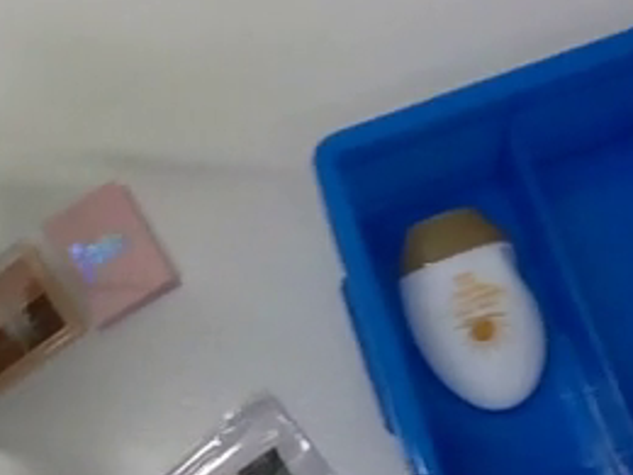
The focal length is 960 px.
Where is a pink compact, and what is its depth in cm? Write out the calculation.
Pixel: (103, 239)
Endpoints: (69, 277), (149, 230)
Span in pixels = sqrt((149 - 69)^2 + (277 - 230)^2) = 93 px
Actual span ≈ 5.2 cm
Depth = focal length * actual span / span in pixels = 960 * 5.2 / 93 = 53.7 cm
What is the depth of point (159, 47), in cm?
56.8
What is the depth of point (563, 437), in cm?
45.4
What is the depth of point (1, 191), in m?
0.57
